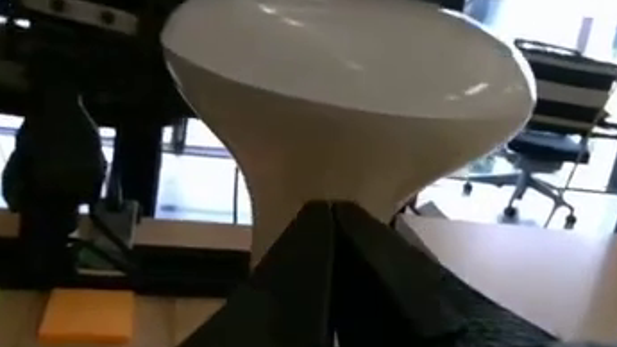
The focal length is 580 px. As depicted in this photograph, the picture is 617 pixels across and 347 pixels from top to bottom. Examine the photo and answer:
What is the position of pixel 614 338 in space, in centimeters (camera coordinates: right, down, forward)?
(35.1, 18.9, 69.9)

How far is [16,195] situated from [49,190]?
0.04 metres

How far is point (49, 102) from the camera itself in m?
0.51

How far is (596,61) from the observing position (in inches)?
83.09

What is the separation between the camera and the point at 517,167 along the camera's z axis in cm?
334.2

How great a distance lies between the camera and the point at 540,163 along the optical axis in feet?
10.78

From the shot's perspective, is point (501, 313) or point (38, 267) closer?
point (501, 313)

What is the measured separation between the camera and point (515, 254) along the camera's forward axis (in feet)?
2.92

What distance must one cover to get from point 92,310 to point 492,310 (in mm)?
534

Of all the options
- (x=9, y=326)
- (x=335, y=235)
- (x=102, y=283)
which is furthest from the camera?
(x=102, y=283)

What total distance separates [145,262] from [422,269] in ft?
1.91

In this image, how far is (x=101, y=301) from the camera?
558mm

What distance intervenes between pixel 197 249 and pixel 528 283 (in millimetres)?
446

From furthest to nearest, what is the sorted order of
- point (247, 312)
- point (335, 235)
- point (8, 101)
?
point (8, 101), point (335, 235), point (247, 312)

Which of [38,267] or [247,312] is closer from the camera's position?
[247,312]

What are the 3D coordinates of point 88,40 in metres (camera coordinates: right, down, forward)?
(-0.092, -0.056, 0.234)

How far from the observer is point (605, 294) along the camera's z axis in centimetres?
81.1

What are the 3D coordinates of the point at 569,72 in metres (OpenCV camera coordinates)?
(0.931, -0.363, 2.091)

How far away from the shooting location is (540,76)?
2082 millimetres

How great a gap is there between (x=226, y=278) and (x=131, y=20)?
426mm

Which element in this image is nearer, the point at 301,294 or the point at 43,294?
the point at 301,294

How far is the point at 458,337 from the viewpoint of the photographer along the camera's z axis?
61 millimetres

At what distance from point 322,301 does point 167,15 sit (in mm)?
187
